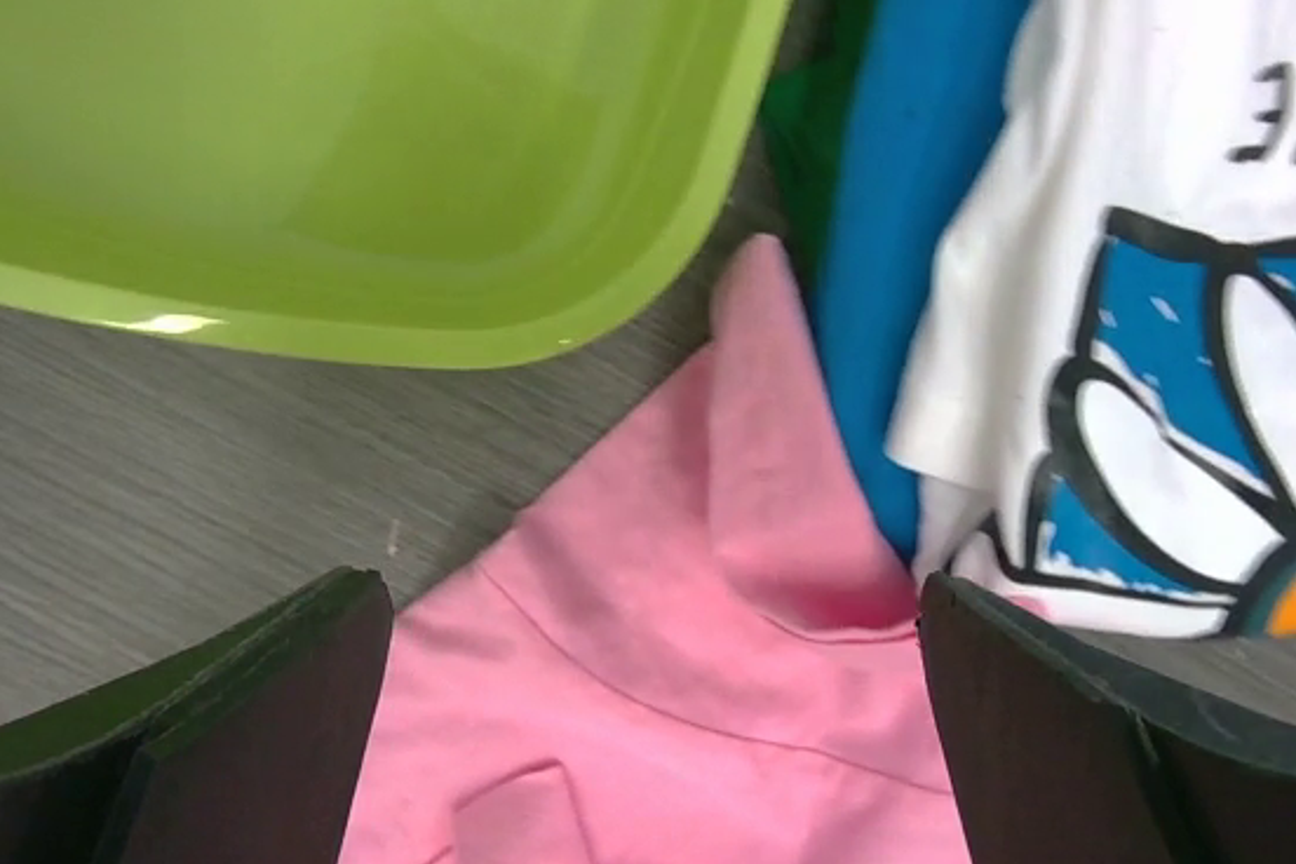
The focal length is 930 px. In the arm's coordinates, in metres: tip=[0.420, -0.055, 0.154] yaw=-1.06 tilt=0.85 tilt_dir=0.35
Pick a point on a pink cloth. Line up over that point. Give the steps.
Pink cloth: pixel (653, 808)
Going straight down, the gripper lands at: (579, 524)
Offset right in the image ≈ 0.024 m
Offset up in the image ≈ -0.092 m
Image right, in the arm's axes = (cos(yaw), sin(yaw)) = (cos(-1.06), sin(-1.06)) = (0.489, -0.872)
Image up, in the arm's axes = (-sin(yaw), cos(yaw)) = (0.872, 0.489)
Move = offset right · image right + offset up · image up = 0.024 · (0.489, -0.872) + (-0.092) · (0.872, 0.489) = (-0.068, -0.066) m
New position = tip + move = (0.420, -0.055) + (-0.068, -0.066) = (0.352, -0.121) m
Distance to move = √((-0.068)² + (-0.066)²) = 0.095 m
Lined up before moving (within 0.02 m)? 0.095 ≥ 0.02, so no
